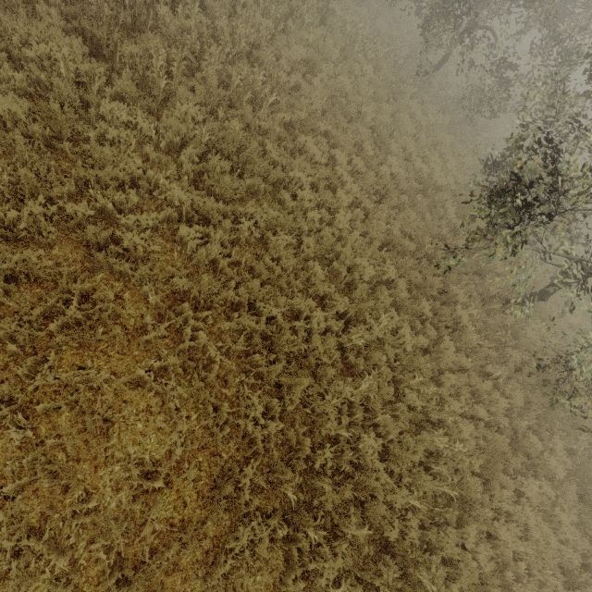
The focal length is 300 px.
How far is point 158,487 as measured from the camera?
4.02 metres

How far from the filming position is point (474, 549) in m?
5.84

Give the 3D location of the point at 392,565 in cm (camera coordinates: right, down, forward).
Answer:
(151, 421, 462)

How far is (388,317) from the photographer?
261 inches

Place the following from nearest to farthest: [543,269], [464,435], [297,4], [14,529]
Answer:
[14,529] < [464,435] < [297,4] < [543,269]

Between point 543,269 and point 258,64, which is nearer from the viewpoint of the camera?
point 258,64

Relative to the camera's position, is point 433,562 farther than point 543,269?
No

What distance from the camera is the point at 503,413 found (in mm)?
8234

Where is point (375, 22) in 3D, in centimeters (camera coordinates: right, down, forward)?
(434, -1499, 1623)

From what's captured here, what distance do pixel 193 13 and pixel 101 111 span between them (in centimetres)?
484

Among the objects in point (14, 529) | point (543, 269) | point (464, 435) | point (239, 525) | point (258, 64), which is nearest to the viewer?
point (14, 529)

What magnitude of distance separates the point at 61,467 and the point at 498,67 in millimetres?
20253

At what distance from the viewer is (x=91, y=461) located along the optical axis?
3.80m

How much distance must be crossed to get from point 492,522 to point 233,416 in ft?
19.6

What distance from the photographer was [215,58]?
7.21 meters

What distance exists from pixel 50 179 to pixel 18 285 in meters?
1.81

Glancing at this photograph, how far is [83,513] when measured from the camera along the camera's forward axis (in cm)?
358

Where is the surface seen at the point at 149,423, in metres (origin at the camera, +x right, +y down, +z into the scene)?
(-2.04, 1.77, 4.12)

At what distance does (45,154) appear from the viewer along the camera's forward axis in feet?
15.2

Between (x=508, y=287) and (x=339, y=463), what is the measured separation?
9.32 m

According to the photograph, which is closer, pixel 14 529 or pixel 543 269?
pixel 14 529

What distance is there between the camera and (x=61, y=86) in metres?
5.17

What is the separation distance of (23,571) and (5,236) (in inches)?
161
